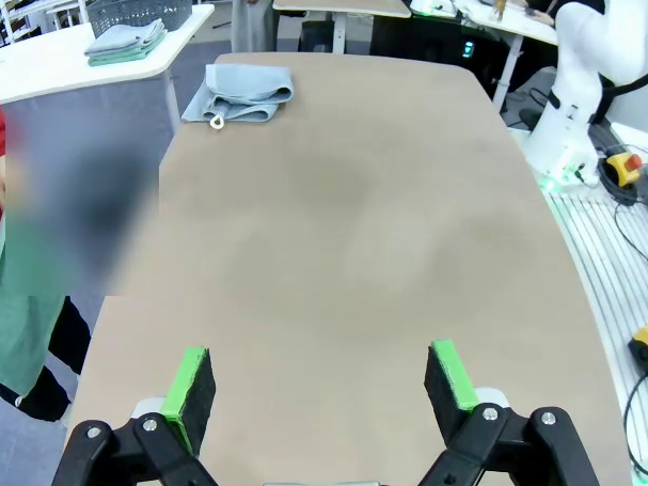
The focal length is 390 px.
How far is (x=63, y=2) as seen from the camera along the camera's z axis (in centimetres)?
240.3

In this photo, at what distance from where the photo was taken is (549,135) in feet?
2.432

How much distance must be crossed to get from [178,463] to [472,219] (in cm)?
49.5

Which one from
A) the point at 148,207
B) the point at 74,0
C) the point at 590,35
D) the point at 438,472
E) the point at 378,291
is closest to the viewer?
the point at 438,472

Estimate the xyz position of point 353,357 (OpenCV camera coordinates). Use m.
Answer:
(0.030, 0.113, 0.371)

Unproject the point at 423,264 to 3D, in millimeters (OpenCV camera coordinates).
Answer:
(118, 25, 450)

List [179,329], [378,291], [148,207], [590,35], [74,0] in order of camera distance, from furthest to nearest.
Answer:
1. [74,0]
2. [590,35]
3. [148,207]
4. [378,291]
5. [179,329]

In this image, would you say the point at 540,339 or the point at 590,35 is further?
the point at 590,35

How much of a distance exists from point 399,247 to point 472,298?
0.108 metres

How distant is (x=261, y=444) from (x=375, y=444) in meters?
0.102

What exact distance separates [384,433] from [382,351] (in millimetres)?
84

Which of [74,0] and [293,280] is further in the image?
[74,0]

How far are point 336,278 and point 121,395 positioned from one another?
0.865 feet

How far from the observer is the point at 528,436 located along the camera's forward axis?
8.7 centimetres

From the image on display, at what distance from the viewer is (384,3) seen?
1.429 meters

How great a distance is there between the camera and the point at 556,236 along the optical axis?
49.2 cm

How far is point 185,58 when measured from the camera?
2.800 m

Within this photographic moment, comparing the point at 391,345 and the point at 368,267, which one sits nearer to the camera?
the point at 391,345

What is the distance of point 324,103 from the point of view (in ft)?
2.209

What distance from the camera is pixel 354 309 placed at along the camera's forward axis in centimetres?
40.7

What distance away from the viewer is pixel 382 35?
1.796m

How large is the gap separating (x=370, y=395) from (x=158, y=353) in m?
0.216

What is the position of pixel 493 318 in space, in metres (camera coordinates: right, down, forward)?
(0.192, 0.085, 0.404)
